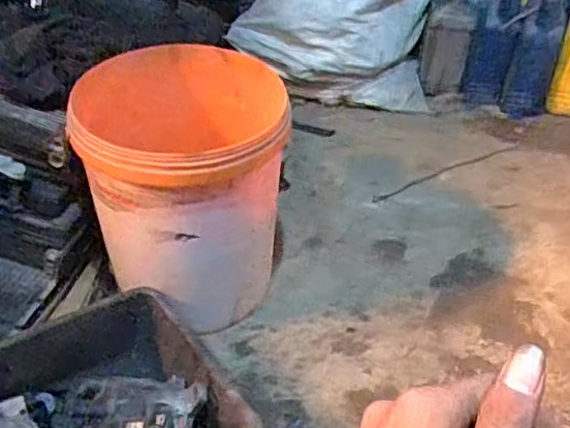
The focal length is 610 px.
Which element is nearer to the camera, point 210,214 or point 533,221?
point 210,214

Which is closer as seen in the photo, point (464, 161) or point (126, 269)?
point (126, 269)

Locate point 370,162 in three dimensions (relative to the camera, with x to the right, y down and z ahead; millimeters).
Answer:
(187, -112, 1336)

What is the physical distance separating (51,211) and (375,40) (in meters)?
0.827

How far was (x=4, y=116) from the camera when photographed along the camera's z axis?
33.06 inches

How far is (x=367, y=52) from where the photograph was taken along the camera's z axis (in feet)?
4.537

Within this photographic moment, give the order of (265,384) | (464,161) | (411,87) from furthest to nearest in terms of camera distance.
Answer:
(411,87)
(464,161)
(265,384)

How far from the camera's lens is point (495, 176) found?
50.70 inches

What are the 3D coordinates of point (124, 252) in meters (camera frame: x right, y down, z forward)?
(-0.240, 0.058, 0.907)

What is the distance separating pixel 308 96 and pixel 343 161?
0.736 feet

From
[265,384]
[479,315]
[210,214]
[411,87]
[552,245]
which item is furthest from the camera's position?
[411,87]

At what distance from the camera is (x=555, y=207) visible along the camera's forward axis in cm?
122.0

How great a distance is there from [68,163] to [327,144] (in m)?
0.685

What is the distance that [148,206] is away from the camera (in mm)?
791

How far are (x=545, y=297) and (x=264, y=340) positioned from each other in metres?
0.498

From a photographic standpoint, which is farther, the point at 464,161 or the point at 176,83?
the point at 464,161

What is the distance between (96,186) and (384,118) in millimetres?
833

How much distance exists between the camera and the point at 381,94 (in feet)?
4.919

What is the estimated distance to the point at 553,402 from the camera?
3.062 ft

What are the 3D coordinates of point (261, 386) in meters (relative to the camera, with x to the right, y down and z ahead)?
(-0.034, 0.255, 0.900)

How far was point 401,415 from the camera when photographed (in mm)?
258

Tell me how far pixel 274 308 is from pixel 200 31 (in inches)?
30.92

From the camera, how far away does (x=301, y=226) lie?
3.794 feet
